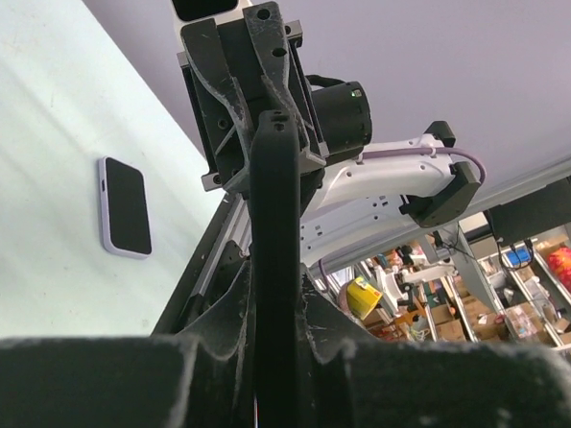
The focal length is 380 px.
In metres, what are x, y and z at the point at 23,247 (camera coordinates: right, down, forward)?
(-0.275, 0.035, 0.387)

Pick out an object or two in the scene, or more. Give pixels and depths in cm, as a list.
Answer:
- slab (276,225): 9.1 cm

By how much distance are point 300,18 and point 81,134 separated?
0.462 meters

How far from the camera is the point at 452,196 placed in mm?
442

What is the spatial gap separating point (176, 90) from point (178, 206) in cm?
30.8

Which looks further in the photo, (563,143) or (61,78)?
(563,143)

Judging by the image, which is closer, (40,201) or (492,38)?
(40,201)

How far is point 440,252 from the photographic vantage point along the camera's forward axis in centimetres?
114.2

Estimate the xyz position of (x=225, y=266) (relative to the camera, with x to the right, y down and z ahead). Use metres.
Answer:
(-0.108, 0.093, 0.665)

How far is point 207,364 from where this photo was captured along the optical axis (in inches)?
1.35

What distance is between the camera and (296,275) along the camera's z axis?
95 millimetres

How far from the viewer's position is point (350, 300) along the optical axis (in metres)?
1.111

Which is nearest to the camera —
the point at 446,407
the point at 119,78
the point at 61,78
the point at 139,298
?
the point at 446,407

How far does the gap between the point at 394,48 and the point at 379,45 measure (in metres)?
0.031

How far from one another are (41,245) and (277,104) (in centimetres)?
36.5

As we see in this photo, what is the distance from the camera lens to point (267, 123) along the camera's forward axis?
0.310 ft

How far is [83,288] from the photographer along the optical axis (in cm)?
42.8

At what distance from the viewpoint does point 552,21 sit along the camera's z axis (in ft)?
2.281
